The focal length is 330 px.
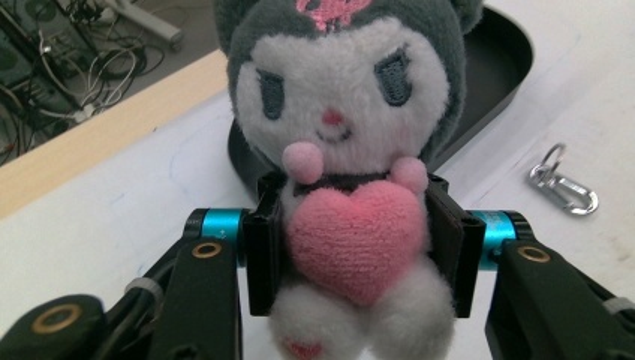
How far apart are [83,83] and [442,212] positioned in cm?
159.3

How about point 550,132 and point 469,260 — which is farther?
point 550,132

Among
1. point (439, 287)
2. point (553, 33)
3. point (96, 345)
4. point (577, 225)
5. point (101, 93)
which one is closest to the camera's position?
point (96, 345)

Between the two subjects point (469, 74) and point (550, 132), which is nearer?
point (550, 132)

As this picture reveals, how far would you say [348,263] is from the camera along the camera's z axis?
2.53 inches

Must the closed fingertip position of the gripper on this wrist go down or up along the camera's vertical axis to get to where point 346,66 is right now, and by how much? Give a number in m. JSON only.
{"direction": "up", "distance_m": 0.028}

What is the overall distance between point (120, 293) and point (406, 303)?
0.742 ft

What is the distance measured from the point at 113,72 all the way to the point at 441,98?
157.4 centimetres

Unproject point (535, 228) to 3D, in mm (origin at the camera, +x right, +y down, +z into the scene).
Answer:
(156, 35, 232)

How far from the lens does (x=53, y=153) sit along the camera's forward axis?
0.318 meters

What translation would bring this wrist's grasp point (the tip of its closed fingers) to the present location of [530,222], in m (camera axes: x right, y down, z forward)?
(0.145, 0.024, 0.121)

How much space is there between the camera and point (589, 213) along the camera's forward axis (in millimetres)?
233

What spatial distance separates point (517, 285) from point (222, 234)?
65mm

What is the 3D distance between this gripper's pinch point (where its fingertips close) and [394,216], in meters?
0.051

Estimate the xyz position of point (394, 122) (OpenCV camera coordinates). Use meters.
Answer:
(0.015, -0.011, 0.062)

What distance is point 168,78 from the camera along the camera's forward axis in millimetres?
367

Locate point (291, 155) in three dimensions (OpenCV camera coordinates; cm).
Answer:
(-0.5, -0.5, 6.3)

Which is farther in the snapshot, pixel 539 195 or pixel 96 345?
pixel 539 195

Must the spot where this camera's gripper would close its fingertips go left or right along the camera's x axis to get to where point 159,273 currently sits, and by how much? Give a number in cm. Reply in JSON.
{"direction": "left", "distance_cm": 4.4}

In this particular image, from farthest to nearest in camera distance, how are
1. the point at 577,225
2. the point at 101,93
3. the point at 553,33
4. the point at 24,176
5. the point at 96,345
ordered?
the point at 101,93, the point at 553,33, the point at 24,176, the point at 577,225, the point at 96,345

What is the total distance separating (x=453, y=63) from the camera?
2.51 inches

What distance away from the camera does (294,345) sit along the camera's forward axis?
0.069 m

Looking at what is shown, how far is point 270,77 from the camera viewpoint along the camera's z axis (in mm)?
62

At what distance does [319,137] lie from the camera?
6.3cm

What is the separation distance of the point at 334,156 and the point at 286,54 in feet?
0.070

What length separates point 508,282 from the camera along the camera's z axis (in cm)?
6.5

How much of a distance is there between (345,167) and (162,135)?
0.908ft
